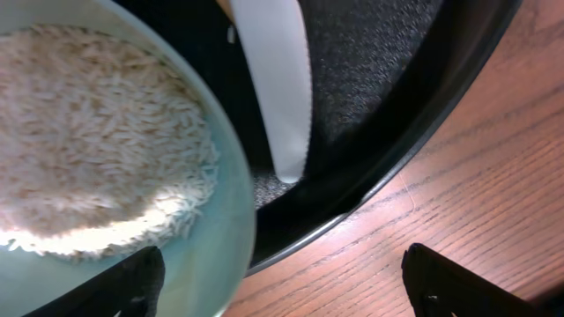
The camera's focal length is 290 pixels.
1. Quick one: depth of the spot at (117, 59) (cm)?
9.1 cm, roughly.
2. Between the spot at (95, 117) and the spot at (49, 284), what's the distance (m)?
Roughly 0.072 m.
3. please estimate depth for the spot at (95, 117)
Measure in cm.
I'd estimate 9.3 cm.
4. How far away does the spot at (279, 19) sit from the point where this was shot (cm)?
The spot at (279, 19) sits about 10.0 cm away.
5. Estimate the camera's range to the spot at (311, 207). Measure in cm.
Somewhere near 12.5 cm.
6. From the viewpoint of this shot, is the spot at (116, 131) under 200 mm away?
yes
